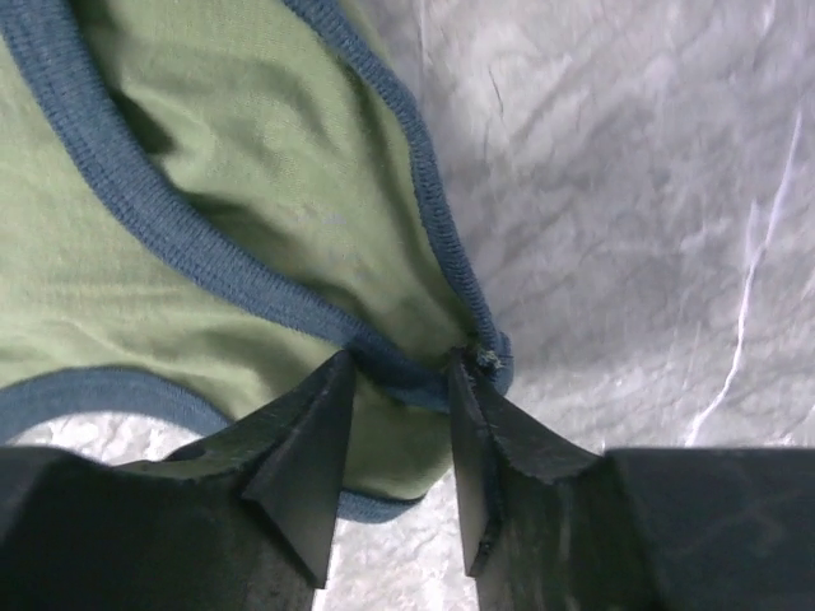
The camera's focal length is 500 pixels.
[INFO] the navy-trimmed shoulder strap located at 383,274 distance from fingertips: 3.0 cm
